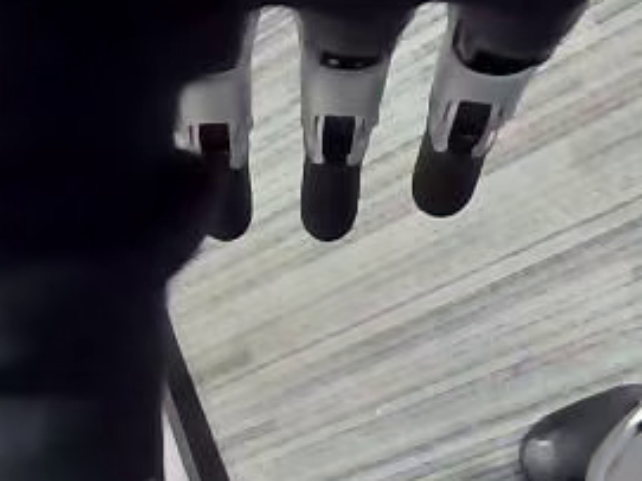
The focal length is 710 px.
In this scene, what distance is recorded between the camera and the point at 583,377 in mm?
573

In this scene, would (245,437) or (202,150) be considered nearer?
(202,150)

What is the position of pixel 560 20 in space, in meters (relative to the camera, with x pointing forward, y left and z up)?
(0.113, -0.033, 0.030)

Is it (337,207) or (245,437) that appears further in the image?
(245,437)

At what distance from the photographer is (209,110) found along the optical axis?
0.137 m

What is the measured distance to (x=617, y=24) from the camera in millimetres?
646

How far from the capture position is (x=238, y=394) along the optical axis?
0.667m

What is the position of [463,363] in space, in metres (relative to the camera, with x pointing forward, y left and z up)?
(0.608, -0.120, -0.104)

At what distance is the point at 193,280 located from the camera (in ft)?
2.352

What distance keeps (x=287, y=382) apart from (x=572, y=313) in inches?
9.80

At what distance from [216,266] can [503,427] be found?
0.312m

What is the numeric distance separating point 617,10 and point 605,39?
24 mm

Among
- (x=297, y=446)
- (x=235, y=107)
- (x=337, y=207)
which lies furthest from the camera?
(x=297, y=446)

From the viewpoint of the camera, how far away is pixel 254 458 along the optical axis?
25.33 inches

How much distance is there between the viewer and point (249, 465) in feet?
2.111

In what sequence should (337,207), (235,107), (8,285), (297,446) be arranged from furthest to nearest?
(297,446) > (337,207) > (235,107) > (8,285)

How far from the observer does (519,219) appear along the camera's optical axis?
24.67 inches

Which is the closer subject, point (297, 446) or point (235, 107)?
point (235, 107)

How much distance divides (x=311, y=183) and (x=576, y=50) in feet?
1.757

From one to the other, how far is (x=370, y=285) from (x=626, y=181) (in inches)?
8.53

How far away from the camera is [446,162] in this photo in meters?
0.161

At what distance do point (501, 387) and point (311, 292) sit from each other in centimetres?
19.0

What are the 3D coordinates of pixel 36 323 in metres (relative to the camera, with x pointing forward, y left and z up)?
(0.054, 0.022, -0.006)
